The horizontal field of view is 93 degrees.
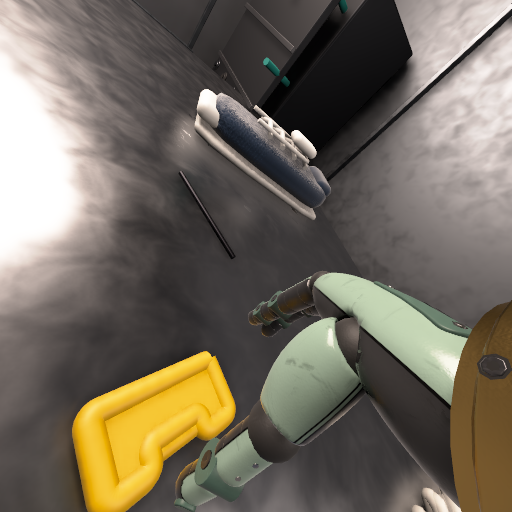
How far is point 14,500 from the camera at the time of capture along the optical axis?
11.4 cm

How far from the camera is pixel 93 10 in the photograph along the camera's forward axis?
0.529 metres

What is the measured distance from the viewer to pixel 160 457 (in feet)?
0.478

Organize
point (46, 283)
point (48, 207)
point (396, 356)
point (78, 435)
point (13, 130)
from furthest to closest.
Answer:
1. point (13, 130)
2. point (48, 207)
3. point (46, 283)
4. point (78, 435)
5. point (396, 356)

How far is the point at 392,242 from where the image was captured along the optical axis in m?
0.987

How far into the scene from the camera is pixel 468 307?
78.6 cm

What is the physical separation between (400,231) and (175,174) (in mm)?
931

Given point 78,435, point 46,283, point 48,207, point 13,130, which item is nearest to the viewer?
point 78,435

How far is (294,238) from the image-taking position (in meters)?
0.535

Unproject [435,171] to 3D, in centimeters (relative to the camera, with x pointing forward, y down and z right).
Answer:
(92.7, -32.5, 69.0)

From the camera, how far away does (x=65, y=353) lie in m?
0.158

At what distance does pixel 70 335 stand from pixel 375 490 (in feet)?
1.131

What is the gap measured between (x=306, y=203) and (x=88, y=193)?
0.515m

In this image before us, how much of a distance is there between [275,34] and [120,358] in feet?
4.351

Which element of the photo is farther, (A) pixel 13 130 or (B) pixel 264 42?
(B) pixel 264 42

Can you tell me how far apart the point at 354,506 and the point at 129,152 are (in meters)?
0.476

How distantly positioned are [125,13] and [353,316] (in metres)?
0.995

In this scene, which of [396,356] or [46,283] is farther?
[46,283]

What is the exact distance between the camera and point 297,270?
17.83 inches

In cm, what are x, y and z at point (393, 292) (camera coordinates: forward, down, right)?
(7.8, 1.2, 4.4)

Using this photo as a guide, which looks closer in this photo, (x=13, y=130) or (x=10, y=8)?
(x=13, y=130)

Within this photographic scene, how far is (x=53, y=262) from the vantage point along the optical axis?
0.184m

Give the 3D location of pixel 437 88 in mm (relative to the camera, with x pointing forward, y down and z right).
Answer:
(978, -679, 736)
